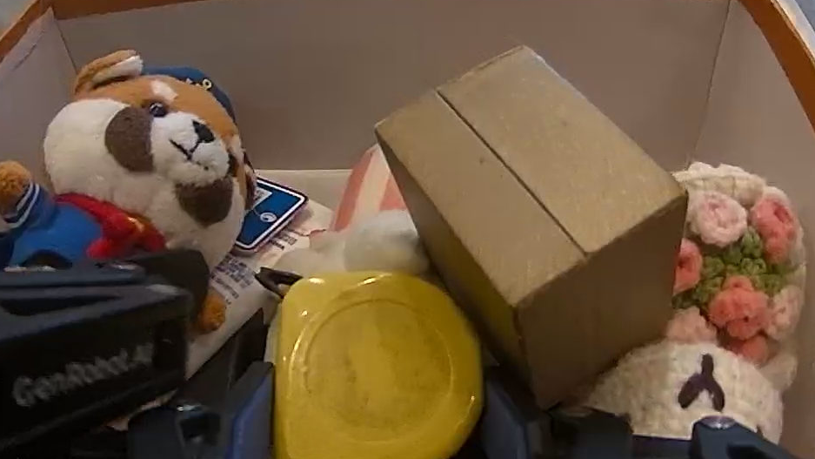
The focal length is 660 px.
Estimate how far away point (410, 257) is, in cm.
17.4
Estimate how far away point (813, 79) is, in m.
0.16
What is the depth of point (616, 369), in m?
0.14
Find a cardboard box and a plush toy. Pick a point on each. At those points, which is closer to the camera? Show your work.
Cardboard box: at (544, 218), depth ≈ 11.4 cm
Plush toy: at (148, 167), depth ≈ 16.8 cm
Depths: 11.4 < 16.8
Answer: cardboard box
